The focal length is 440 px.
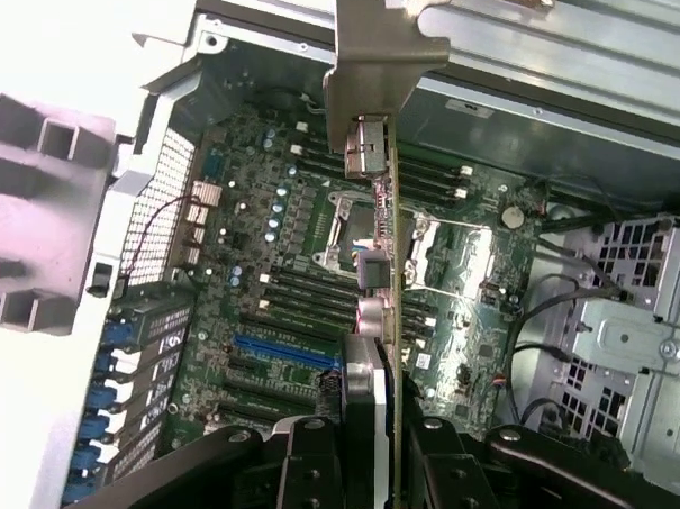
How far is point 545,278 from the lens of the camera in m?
0.368

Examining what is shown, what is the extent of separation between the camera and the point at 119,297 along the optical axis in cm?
26.1

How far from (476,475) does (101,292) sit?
8.91 inches

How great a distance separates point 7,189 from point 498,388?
1.518 ft

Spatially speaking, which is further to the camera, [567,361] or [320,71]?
[567,361]

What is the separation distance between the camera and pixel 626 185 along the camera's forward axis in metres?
0.348

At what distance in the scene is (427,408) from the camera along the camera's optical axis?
39.4cm

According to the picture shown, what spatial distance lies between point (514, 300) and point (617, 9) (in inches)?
11.76

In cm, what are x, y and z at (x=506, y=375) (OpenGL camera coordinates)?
(14.9, -10.9, -39.1)

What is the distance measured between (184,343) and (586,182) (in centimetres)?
37.6

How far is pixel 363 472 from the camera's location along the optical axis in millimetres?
115

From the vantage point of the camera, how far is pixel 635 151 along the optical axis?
10.03 inches

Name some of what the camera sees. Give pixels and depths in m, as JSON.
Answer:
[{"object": "metal end bracket", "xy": [375, 50], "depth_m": 0.100}, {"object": "CPU socket", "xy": [422, 260], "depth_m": 0.386}, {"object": "gpu", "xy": [370, 371], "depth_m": 0.122}]

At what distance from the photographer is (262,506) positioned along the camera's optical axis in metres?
0.097

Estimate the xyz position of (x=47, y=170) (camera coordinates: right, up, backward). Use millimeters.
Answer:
(-268, 78, -407)

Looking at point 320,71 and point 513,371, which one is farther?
point 513,371

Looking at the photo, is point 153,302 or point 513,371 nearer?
point 153,302

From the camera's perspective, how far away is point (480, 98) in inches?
9.77
